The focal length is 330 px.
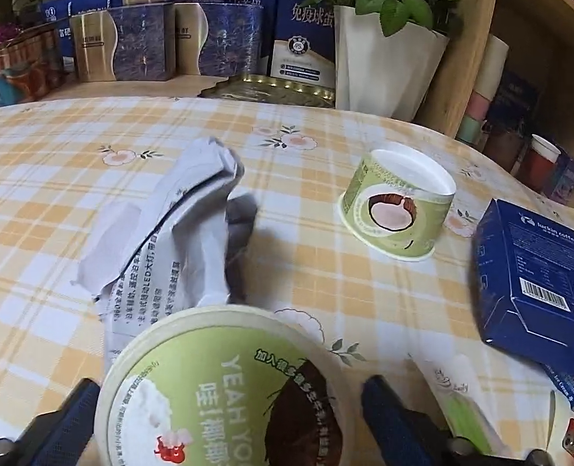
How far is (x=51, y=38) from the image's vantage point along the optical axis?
1.538 ft

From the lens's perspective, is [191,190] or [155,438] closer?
[155,438]

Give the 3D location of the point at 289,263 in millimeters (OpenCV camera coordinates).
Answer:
(1, 18, 194)

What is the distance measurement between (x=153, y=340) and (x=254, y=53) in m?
0.626

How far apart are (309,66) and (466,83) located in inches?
13.77

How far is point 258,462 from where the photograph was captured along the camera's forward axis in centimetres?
7.2

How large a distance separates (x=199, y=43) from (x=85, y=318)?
594mm

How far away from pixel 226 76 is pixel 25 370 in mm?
629

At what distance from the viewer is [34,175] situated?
0.735 ft

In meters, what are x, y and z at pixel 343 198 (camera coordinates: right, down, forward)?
(0.044, -0.027, 0.252)

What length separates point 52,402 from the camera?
10.1cm

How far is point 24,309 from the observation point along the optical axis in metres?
0.130

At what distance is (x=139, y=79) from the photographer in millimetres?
554

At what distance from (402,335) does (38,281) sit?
8.30 inches

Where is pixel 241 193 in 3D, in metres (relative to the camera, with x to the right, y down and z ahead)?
(-0.033, -0.030, 0.241)

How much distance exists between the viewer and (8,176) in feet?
0.722

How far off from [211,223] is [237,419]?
64mm

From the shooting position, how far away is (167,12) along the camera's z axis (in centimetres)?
48.1

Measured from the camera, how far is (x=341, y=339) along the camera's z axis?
160 mm

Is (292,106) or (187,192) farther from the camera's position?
(292,106)

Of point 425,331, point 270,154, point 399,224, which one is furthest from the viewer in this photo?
point 270,154

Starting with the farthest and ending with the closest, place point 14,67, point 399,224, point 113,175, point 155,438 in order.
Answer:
point 14,67 > point 113,175 > point 399,224 > point 155,438

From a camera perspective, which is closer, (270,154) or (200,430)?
(200,430)
